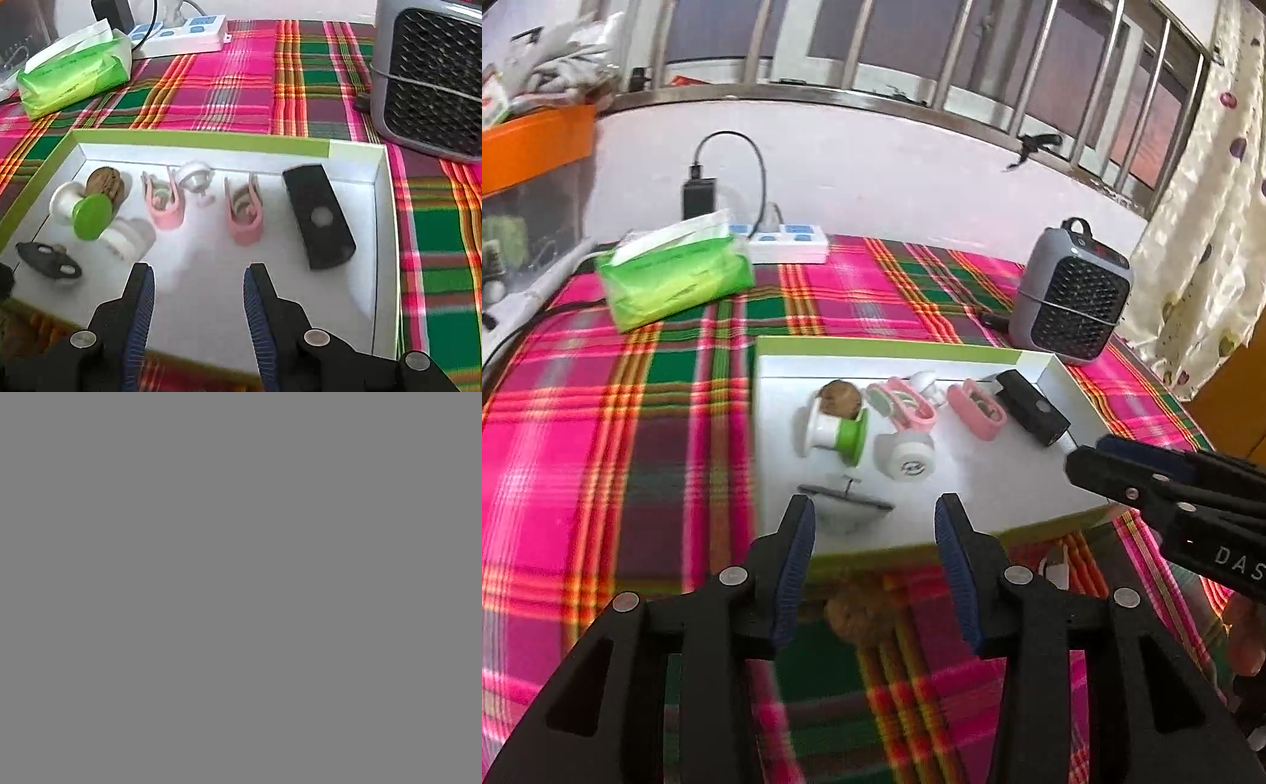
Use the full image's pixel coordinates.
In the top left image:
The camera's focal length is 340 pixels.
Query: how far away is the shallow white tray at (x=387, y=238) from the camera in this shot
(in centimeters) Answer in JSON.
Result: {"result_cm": 17.6}
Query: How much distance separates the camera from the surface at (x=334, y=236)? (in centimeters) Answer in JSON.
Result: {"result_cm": 18.0}
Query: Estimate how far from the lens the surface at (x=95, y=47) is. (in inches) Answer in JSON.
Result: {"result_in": 13.4}
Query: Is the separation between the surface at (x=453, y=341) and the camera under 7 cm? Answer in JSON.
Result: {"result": false}
